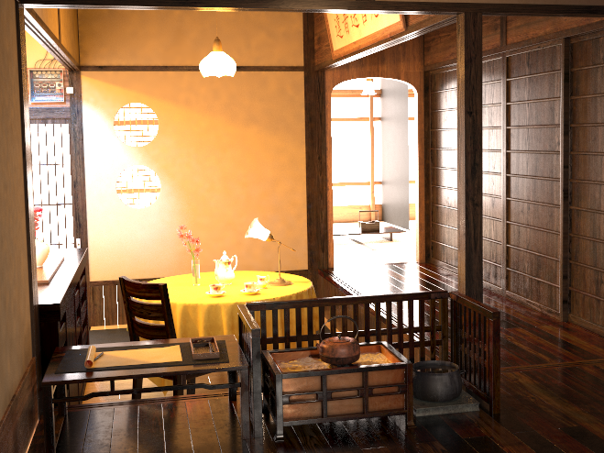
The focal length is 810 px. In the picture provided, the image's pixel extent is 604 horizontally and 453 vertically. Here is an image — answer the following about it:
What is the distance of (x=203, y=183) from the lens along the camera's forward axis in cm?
802

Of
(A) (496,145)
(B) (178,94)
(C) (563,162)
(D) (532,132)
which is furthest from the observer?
(B) (178,94)

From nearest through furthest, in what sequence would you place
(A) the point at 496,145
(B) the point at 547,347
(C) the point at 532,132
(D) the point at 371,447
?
(D) the point at 371,447, (B) the point at 547,347, (C) the point at 532,132, (A) the point at 496,145

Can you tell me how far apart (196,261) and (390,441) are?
9.34 feet

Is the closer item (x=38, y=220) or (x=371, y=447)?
(x=371, y=447)

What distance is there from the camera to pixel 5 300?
3.27m

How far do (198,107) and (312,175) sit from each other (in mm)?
1314

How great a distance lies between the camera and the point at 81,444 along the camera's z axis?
3.69 metres

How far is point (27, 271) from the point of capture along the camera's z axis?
393 cm

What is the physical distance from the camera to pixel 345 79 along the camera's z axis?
8.17 metres

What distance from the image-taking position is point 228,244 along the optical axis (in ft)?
26.6

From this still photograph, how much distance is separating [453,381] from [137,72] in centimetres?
497

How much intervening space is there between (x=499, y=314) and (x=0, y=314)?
2.22 meters

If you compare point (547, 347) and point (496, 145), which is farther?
point (496, 145)

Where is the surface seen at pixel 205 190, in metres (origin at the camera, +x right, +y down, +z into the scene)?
(-0.94, -0.36, 8.02)

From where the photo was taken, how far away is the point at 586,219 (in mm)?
5490

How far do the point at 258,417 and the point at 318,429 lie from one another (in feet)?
0.98

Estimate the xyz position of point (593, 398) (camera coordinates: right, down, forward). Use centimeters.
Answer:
(148, 87, 410)

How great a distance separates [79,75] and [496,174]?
3961mm

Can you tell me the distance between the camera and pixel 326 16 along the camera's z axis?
23.4 ft

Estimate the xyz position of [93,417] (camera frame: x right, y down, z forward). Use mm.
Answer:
(-1015, 932, 4033)

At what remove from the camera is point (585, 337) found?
5299mm

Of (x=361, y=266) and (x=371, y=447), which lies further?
(x=361, y=266)
